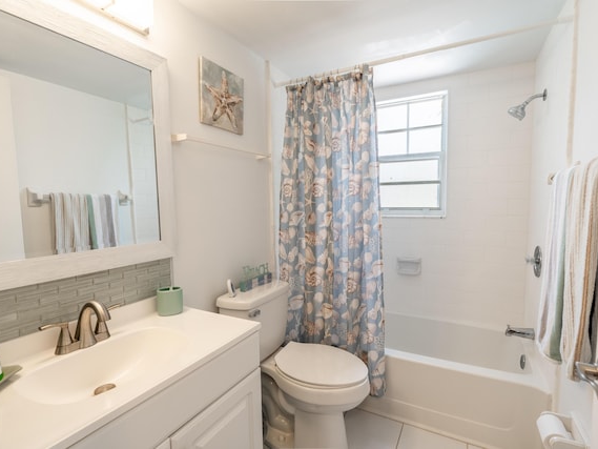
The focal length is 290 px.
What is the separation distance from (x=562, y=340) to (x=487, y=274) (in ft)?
4.63

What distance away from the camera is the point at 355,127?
1.75 metres

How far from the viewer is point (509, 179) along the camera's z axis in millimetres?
2098

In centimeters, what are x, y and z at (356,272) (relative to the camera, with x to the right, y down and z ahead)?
(36, 30, 179)

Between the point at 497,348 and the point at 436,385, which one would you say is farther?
the point at 497,348

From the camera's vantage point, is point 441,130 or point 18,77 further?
point 441,130

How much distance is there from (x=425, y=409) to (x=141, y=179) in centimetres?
198

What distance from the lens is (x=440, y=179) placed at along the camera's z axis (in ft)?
7.75

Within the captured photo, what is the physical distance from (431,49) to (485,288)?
174 centimetres

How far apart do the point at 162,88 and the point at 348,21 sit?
3.33 ft

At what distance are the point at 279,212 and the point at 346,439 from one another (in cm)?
140

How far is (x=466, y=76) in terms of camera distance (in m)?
2.18

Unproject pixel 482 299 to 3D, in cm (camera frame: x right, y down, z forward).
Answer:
(143, 58, 223)

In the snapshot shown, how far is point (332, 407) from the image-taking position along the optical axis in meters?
1.36

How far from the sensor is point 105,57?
3.70 feet

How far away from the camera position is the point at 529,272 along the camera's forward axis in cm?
199

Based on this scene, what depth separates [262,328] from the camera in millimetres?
1580

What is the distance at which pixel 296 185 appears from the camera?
6.37 feet

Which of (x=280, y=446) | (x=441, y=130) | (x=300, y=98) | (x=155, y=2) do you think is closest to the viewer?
(x=155, y=2)

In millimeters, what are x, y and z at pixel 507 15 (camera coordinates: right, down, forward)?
(1079, -1083, 1477)

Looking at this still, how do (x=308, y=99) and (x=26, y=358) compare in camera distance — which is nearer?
(x=26, y=358)

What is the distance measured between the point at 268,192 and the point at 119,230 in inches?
40.4

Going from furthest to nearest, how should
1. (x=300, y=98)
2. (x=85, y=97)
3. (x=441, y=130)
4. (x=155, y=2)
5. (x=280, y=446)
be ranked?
(x=441, y=130) > (x=300, y=98) > (x=280, y=446) > (x=155, y=2) > (x=85, y=97)
